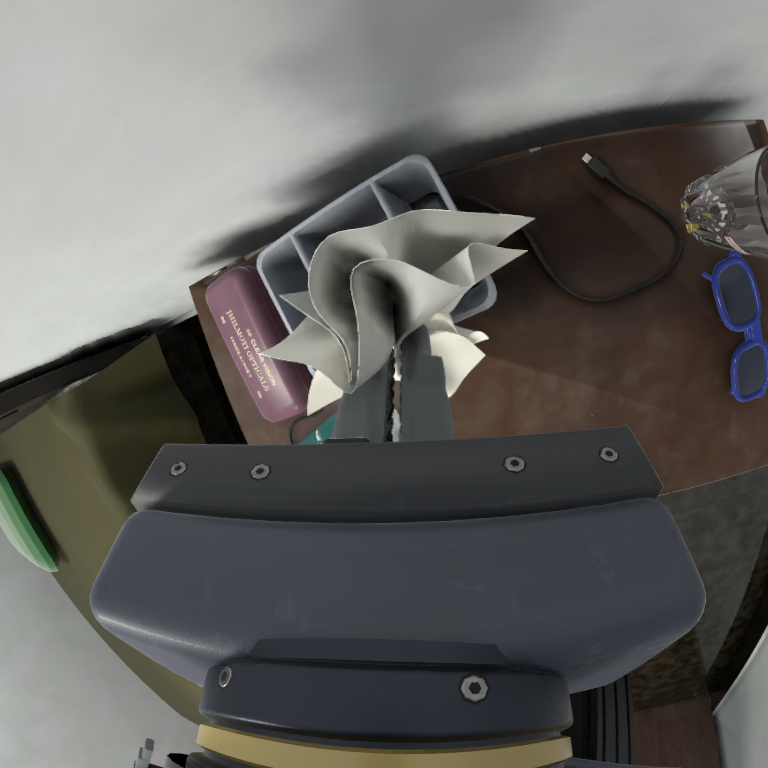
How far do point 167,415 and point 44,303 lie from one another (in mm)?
481

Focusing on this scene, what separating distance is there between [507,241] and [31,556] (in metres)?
1.539

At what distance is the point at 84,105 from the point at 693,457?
1.544 feet

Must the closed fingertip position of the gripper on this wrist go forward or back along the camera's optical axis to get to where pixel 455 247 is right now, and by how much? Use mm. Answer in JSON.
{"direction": "back", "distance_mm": 44}

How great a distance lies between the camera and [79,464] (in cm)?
55.9

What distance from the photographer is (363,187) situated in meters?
0.220

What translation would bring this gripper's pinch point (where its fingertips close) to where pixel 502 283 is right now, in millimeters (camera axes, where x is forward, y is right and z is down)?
(126, 89, -63)

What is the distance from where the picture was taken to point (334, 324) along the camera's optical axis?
0.096 m

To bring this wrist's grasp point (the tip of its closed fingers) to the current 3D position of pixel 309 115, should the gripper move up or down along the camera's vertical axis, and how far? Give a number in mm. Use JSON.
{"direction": "up", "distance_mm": 118}

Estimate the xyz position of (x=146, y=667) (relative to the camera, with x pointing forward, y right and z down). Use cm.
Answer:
(111.8, -103.3, 123.3)

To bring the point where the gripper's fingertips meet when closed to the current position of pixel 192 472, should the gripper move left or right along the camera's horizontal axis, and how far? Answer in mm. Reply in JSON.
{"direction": "left", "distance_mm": 47}

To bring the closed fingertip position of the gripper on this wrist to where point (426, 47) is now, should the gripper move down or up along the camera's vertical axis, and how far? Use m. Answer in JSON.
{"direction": "up", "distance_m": 0.125}

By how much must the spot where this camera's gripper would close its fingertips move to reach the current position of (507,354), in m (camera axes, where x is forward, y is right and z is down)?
(0.144, 0.097, -0.007)

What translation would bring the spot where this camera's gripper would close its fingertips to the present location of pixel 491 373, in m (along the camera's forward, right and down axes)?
(0.154, 0.085, 0.008)

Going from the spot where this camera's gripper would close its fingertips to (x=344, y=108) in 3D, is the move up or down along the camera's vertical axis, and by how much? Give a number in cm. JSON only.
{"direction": "up", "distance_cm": 12.4}

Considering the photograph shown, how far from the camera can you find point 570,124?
0.822ft

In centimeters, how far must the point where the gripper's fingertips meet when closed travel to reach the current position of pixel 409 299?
5.8

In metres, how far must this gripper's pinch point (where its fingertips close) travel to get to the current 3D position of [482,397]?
0.184

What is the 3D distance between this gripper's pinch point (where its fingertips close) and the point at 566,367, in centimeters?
19.6

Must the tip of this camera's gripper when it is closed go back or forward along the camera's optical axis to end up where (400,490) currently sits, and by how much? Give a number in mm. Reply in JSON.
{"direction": "back", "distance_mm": 95}
